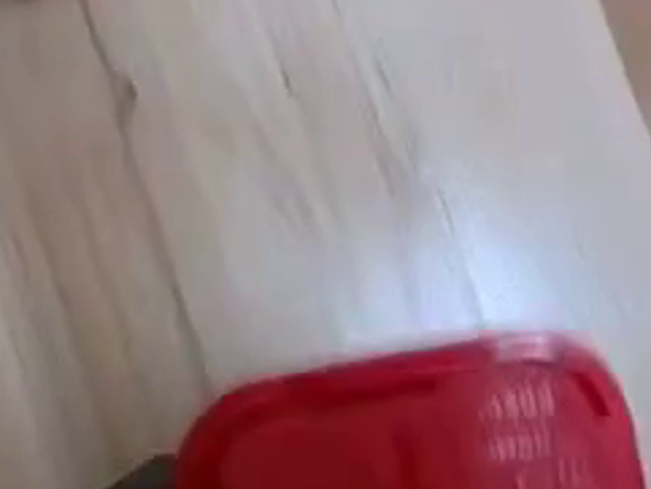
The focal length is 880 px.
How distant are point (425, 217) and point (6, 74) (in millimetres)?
91

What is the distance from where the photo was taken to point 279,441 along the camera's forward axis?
0.281 ft

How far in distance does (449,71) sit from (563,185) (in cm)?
3.3

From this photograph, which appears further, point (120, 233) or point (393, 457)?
point (120, 233)

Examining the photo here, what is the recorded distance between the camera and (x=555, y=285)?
17.7 cm

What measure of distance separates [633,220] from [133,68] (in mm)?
108

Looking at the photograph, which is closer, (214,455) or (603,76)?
(214,455)

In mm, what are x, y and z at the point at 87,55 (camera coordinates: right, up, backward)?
(-49, 38, -188)

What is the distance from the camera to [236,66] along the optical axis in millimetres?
187

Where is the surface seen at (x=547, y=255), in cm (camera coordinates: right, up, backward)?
(4.6, -0.2, -17.9)

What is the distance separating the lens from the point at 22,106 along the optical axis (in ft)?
0.608

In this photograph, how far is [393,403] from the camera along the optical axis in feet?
0.282

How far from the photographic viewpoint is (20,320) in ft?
0.576

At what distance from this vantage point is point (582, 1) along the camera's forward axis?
19.1cm

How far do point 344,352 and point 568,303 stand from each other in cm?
4.7

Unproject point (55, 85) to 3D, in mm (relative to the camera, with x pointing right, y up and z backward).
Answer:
(-55, 32, -186)

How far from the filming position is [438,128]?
18.4cm

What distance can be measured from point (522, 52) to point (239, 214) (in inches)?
2.70

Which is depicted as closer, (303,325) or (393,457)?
(393,457)

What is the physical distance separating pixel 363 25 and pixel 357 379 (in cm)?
11.7

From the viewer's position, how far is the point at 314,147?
184mm
